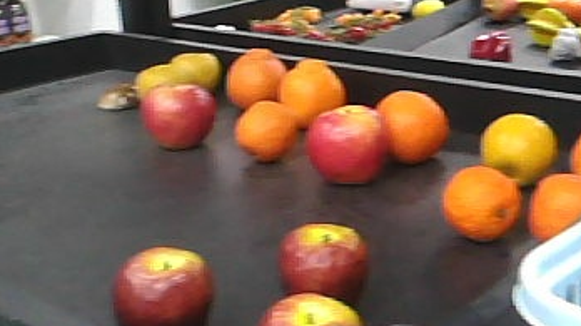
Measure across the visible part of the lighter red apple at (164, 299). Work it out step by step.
Physical size ≈ 7.4 cm
Edge pixels: (113, 282), (208, 314)
Size in pixels = √((208 - 113)² + (314 - 282)²) = 100 px
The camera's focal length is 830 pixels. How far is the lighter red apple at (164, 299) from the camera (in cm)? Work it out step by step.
Distance = focal length × physical size / size in pixels = 830 × 7.4 / 100 = 61.4 cm
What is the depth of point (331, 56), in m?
1.399
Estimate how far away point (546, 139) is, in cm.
92.8
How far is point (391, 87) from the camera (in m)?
1.214
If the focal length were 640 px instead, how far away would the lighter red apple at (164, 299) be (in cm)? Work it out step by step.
Distance = focal length × physical size / size in pixels = 640 × 7.4 / 100 = 47.4 cm
